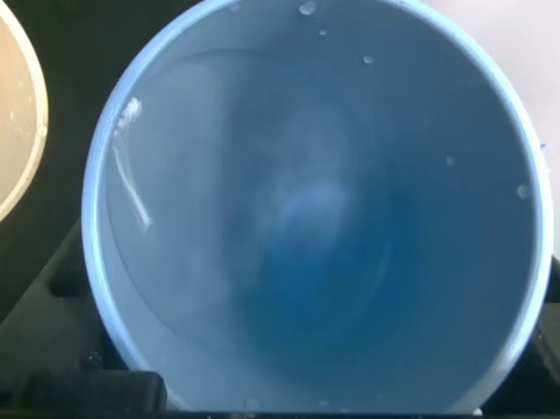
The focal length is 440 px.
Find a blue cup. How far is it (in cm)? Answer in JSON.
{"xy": [320, 214], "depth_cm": 12.4}
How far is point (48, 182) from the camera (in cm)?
21.8
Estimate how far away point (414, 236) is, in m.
0.109
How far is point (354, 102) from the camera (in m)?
0.108
